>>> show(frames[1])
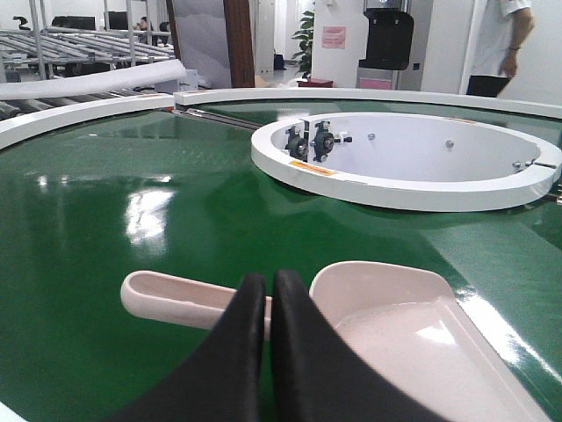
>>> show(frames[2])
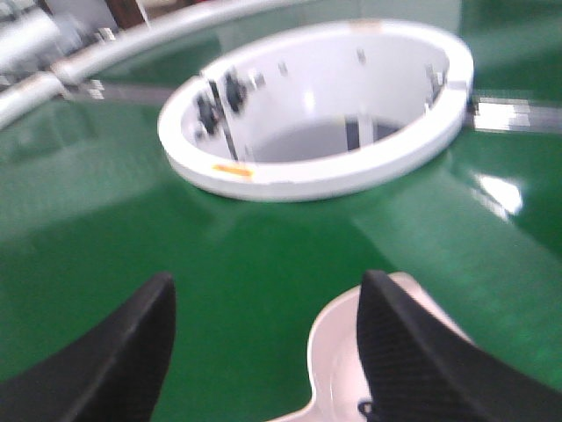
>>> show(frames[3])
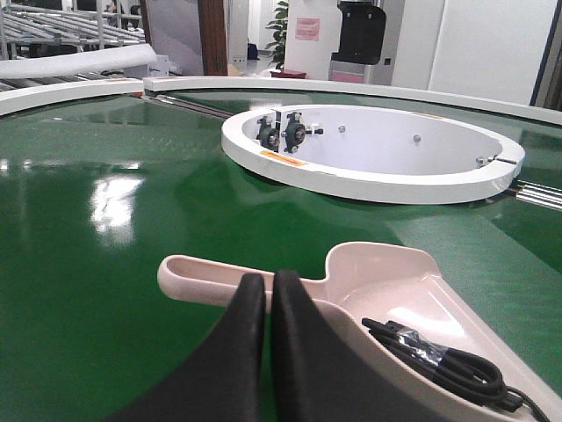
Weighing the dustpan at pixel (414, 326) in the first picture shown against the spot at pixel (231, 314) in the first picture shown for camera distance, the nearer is the spot at pixel (231, 314) in the first picture shown.
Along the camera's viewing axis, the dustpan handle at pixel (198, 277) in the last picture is 11.2 in out.
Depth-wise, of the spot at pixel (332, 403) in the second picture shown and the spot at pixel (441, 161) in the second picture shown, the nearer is the spot at pixel (332, 403) in the second picture shown.
